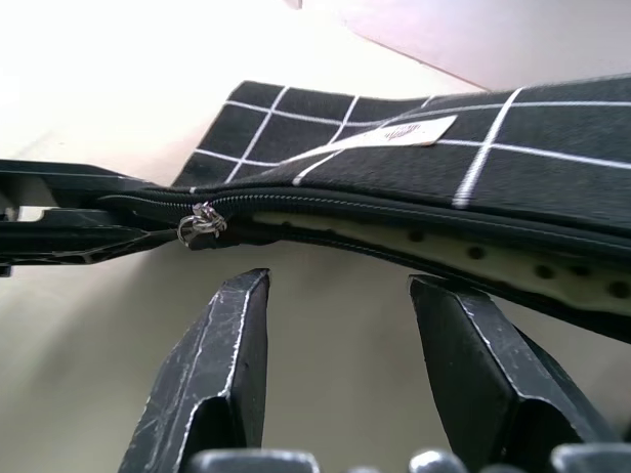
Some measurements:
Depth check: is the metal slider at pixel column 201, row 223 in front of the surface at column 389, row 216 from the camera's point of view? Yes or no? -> no
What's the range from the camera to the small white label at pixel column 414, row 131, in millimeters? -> 106 mm
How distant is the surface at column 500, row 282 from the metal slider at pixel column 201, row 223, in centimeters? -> 7.3 cm
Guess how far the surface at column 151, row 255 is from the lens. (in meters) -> 0.195 m
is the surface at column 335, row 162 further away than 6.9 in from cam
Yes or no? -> no
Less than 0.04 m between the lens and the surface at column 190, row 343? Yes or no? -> no
